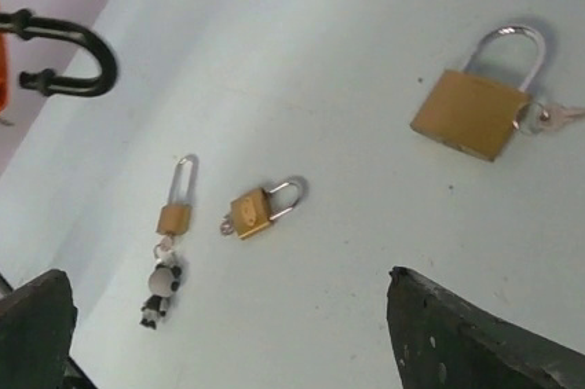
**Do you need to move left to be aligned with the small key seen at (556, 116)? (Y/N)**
N

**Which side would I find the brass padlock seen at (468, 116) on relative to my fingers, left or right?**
right

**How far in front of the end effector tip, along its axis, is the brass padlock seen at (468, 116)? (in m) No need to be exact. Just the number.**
0.23

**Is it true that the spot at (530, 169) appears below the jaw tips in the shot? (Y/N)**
N

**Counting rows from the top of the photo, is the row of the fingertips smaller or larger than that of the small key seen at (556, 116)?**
larger

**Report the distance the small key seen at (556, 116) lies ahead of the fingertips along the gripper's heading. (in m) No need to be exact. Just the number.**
0.21

